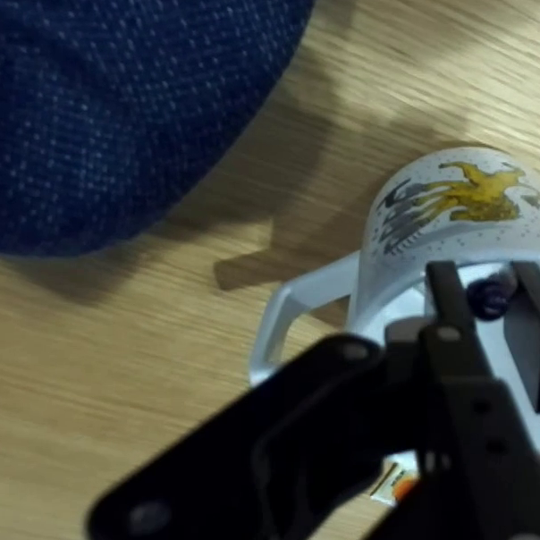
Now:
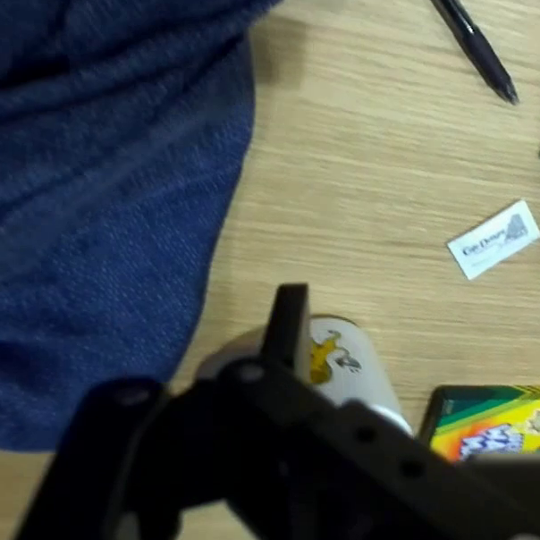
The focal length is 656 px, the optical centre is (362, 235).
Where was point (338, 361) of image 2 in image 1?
[527, 200]
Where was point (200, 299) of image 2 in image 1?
[295, 29]
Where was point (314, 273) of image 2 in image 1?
[498, 55]
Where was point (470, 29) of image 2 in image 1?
out of view
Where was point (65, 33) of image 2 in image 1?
out of view
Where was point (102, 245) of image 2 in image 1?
out of view
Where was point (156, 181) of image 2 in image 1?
out of view
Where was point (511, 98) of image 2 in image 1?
out of view
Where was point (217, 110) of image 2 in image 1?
out of view
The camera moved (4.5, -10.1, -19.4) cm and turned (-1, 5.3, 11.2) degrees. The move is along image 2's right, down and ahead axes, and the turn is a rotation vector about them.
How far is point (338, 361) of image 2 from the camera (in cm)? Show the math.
Match in image 1: (527, 200)
Lens distortion: small
Corrected for the turn = (527, 200) rotated by (1, -5.3, -11.2) degrees = (454, 164)
Parallax in y = 164 − 361 = -197 px
Pixels from centre = 164 − 235 = -71 px
Depth = (focal length × move down − pixels from centre × move ahead) / parallax = (656 × (-10.1) − (-71) × (-19.4)) / (-197) = (-6625.6 − 1377.4) / (-197) = -8003 / (-197) = 40.6 cm
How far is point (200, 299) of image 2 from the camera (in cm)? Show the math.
Match in image 1: (295, 29)
Lens distortion: small
Corrected for the turn = (295, 29) rotated by (1, -5.3, -11.2) degrees = (192, 36)
Parallax in y = 36 − 299 = -263 px
Pixels from centre = 36 − 235 = -199 px
Depth = (focal length × move down − pixels from centre × move ahead) / parallax = (656 × (-10.1) − (-199) × (-19.4)) / (-263) = (-6625.6 − 3860.6) / (-263) = -10486.2 / (-263) = 39.9 cm
